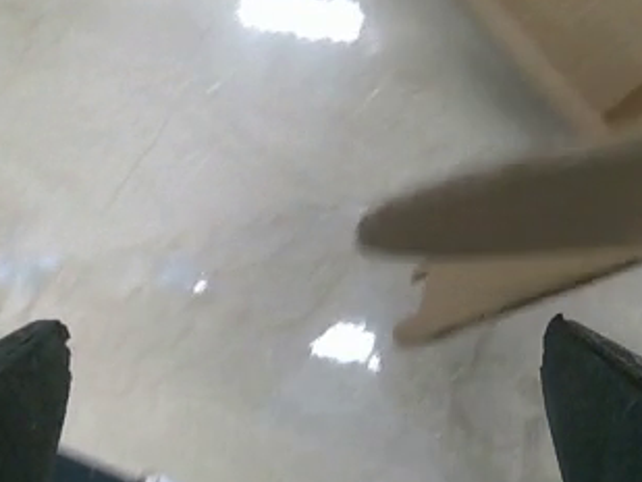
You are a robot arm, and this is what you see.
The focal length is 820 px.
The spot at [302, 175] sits 246 mm from the camera.
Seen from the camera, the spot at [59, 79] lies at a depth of 273 mm.
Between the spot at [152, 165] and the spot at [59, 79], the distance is 46 mm.
